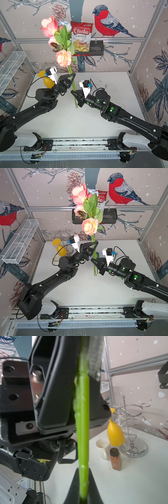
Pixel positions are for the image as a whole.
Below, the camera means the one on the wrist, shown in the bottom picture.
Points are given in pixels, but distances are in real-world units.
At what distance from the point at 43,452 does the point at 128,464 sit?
476mm

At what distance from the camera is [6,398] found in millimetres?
76

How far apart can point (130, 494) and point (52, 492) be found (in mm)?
377

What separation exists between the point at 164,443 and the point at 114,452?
324 millimetres

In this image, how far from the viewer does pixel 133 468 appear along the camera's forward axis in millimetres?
475

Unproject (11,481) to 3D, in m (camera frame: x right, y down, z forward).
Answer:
(-0.248, 0.194, 0.320)

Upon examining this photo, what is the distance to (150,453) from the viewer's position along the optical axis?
20.22 inches

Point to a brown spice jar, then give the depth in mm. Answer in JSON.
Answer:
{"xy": [115, 459], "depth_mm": 456}

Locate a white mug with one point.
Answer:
(102, 446)

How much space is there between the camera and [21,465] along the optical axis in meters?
0.17

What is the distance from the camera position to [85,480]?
6.5 cm

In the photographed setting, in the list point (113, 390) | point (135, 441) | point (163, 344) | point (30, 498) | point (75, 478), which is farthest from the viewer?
point (113, 390)

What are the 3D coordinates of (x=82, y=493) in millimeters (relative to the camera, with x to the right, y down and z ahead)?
(-1, 47, 66)

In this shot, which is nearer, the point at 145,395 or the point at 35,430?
the point at 35,430

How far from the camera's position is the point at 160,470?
17.11 inches

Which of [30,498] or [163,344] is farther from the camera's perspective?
[163,344]

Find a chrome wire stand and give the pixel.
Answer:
(131, 417)

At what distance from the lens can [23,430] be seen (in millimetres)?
77

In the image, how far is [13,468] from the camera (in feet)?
0.59

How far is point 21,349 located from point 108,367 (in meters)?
0.58
